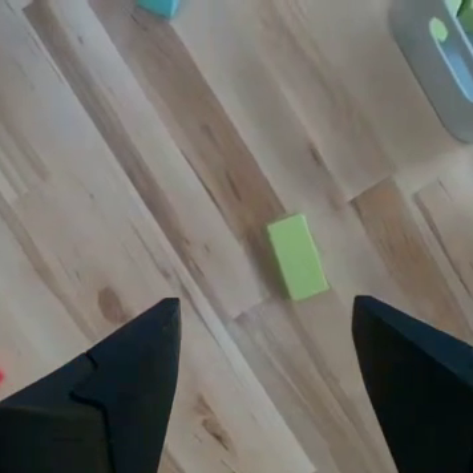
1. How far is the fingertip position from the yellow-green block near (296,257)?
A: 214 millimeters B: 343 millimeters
A: 214 millimeters
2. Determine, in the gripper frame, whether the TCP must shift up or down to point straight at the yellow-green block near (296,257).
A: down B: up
A: down
